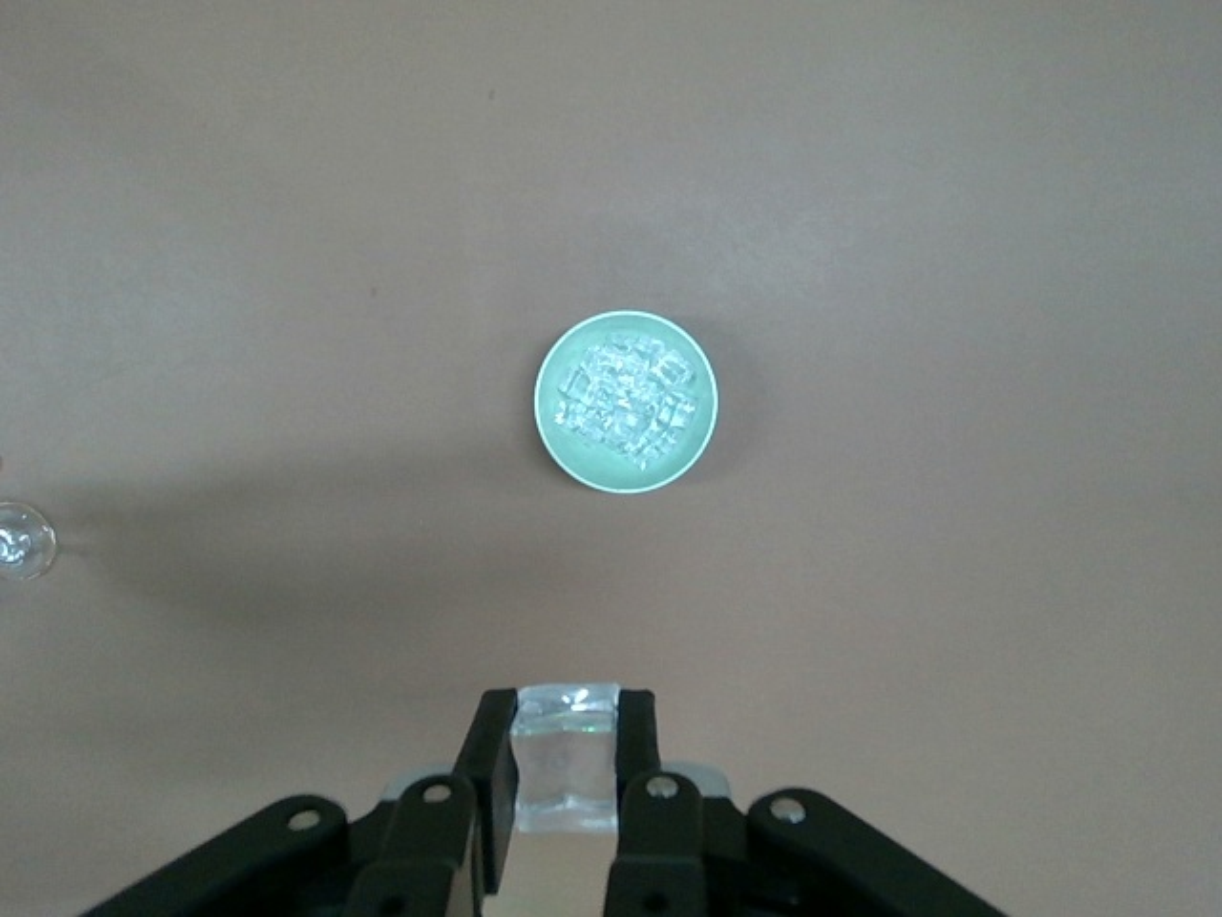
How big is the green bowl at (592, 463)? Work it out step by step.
Physical size: about 13.5 cm
Edges: (535, 402), (716, 402)
Size in pixels = 716 - 535 = 181 px
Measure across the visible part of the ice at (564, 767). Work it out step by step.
Physical size: about 2.9 cm
Edges: (564, 684), (564, 830)
Size in pixels = 830 - 684 = 146 px
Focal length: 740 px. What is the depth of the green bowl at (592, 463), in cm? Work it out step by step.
Depth = focal length * physical size / size in pixels = 740 * 13.5 / 181 = 55.2 cm
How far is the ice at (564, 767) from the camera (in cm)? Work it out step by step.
Depth = focal length * physical size / size in pixels = 740 * 2.9 / 146 = 14.7 cm
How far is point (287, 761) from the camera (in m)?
0.66
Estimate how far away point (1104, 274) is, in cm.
57.2
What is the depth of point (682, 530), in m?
0.61
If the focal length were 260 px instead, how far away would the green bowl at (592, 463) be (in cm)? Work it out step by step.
Depth = focal length * physical size / size in pixels = 260 * 13.5 / 181 = 19.4 cm
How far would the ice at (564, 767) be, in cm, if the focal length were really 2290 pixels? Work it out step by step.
Depth = focal length * physical size / size in pixels = 2290 * 2.9 / 146 = 45.5 cm
